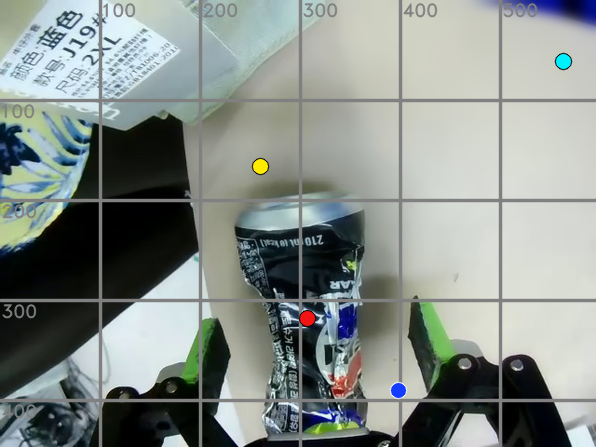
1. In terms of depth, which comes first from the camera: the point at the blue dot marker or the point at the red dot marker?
The point at the red dot marker.
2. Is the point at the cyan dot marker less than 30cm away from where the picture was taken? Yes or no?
Yes.
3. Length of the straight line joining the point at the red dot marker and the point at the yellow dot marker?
7.9cm.
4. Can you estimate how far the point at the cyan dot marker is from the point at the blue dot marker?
21.9cm.
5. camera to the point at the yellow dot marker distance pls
16.3cm.
